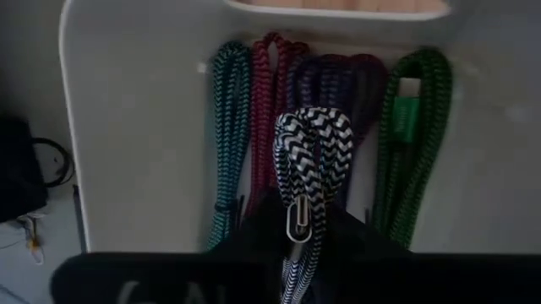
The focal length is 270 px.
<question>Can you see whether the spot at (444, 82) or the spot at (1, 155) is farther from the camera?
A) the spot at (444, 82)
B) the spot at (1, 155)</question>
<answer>B</answer>
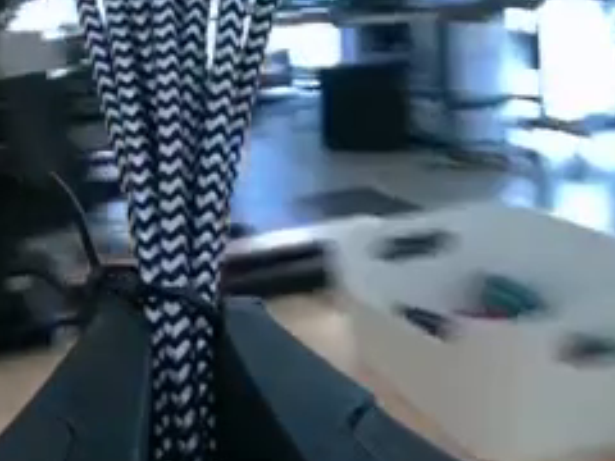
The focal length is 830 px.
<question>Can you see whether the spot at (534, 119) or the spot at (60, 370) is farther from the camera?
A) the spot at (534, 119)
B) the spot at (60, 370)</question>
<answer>A</answer>
